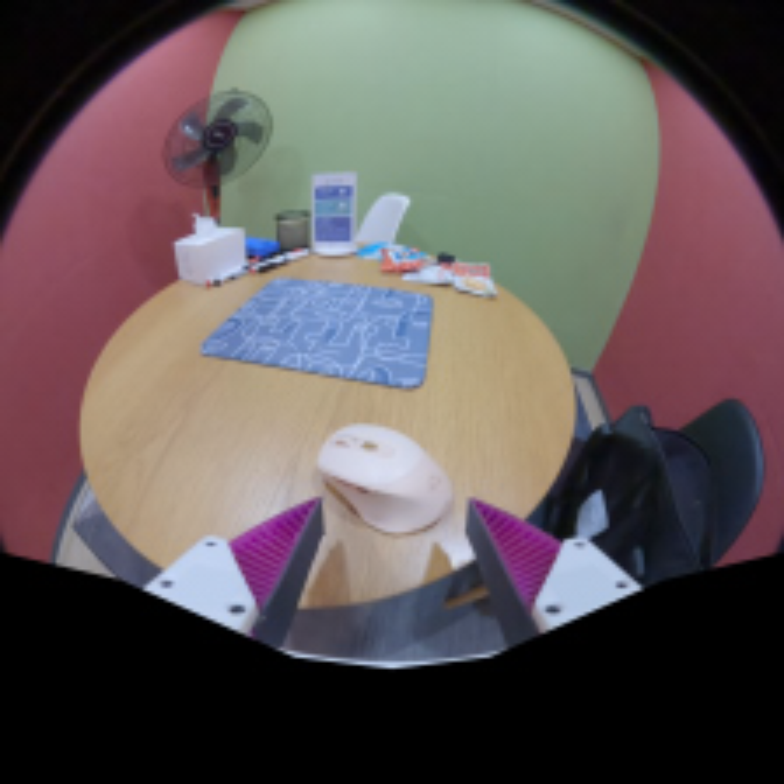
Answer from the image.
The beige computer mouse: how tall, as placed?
0.039 metres.
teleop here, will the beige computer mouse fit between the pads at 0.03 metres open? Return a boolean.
False
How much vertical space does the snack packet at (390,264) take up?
0.025 metres.
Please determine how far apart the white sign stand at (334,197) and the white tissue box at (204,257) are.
0.305 metres.
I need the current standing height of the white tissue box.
0.093 metres.
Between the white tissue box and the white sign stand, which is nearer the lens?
The white tissue box.
